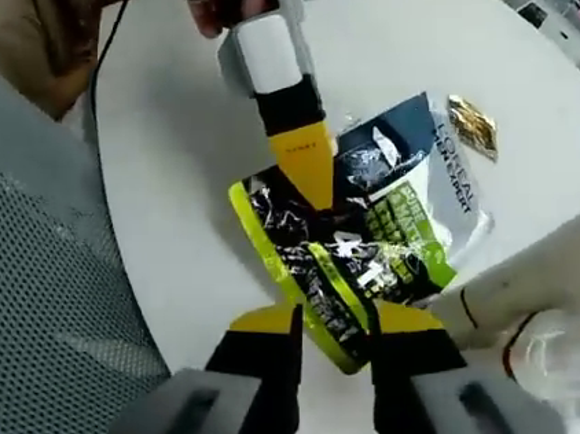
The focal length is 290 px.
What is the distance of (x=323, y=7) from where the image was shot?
0.963 feet

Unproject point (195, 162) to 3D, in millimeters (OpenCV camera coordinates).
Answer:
(-62, -33, 179)

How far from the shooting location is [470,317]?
0.11 m

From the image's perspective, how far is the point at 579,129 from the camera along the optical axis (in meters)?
0.29

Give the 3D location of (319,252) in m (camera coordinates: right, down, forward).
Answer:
(0.015, 0.018, 0.147)

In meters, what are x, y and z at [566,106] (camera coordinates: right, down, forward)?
(0.491, -0.182, 0.311)

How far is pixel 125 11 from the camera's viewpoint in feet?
0.83

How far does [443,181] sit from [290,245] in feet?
0.33

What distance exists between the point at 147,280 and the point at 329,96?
188 millimetres

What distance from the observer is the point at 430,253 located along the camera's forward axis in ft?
0.51

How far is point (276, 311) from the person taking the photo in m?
0.11

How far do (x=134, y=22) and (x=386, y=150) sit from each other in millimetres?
314

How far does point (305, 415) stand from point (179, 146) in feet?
0.58

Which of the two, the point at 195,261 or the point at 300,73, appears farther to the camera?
the point at 195,261

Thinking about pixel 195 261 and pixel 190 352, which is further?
pixel 195 261

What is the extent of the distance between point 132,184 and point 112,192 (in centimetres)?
1.6

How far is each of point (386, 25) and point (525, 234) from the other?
0.980 ft

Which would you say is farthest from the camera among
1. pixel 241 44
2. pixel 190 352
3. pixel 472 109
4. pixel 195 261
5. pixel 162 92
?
pixel 472 109

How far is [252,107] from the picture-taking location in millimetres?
204

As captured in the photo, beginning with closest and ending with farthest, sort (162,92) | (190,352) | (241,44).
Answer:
(241,44) → (190,352) → (162,92)

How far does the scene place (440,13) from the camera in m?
0.36

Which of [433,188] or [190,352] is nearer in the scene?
[190,352]

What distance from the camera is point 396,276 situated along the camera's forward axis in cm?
15.1
